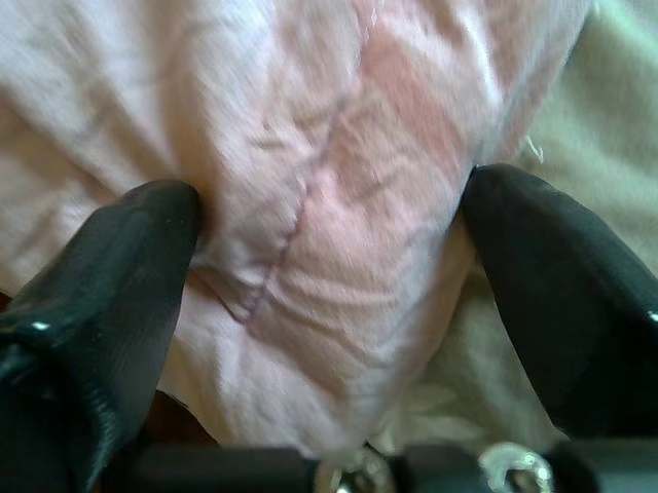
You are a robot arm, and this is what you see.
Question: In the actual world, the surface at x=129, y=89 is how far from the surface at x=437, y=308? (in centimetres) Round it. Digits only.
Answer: 9

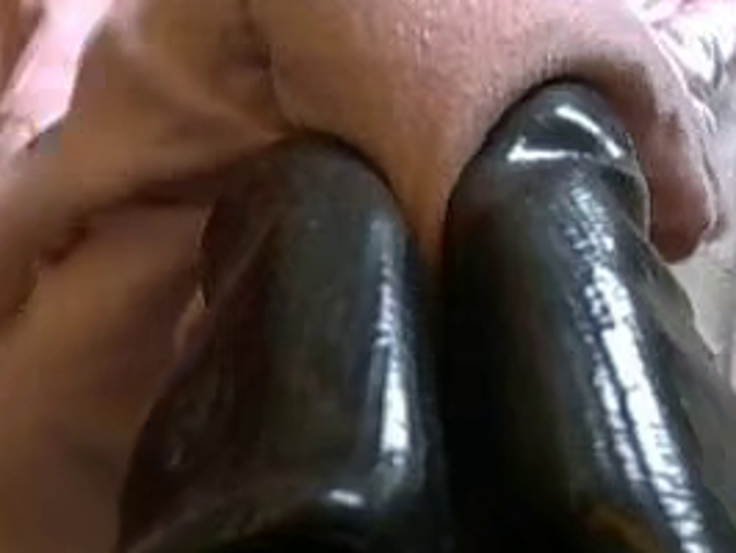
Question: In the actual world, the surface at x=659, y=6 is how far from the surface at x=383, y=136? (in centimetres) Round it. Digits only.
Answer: 68

